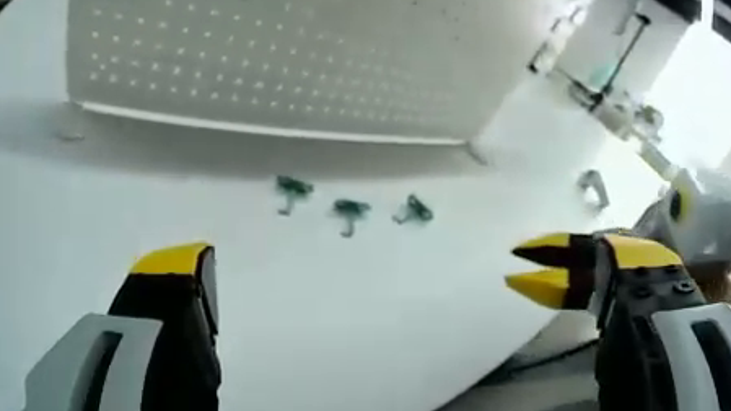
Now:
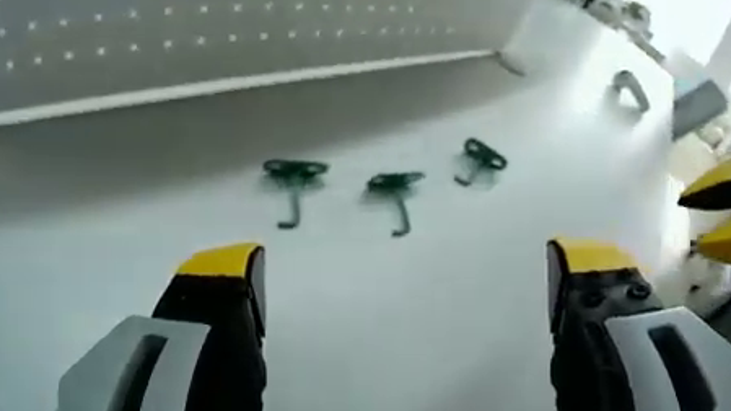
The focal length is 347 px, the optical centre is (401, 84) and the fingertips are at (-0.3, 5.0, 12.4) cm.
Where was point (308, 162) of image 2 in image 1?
[302, 182]
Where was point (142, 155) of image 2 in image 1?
[200, 153]
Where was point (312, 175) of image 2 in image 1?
[303, 192]
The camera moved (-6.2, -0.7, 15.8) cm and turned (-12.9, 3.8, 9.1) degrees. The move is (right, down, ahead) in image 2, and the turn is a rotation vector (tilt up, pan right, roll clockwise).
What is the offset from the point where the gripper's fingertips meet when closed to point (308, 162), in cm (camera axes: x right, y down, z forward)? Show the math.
In image 1: (302, 182)
Lens distortion: too large to triangulate
Depth ~ 22.0 cm
Right of the camera ~ -6.2 cm
Down from the camera ~ 5.2 cm
From the fingertips = (right, down, depth) - fingertips = (-6.2, 5.2, 22.0) - (-0.3, 5.0, 12.4) = (-5.9, 0.2, 9.6) cm
Would closing now pinch that exact spot? no
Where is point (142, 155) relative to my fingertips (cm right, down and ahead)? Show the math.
In image 1: (200, 153)
Lens distortion: too large to triangulate
Depth ~ 17.6 cm
Right of the camera ~ -16.9 cm
Down from the camera ~ 4.7 cm
From the fingertips = (right, down, depth) - fingertips = (-16.9, 4.7, 17.6) - (-0.3, 5.0, 12.4) = (-16.6, -0.3, 5.2) cm
Would closing now pinch that exact spot? no
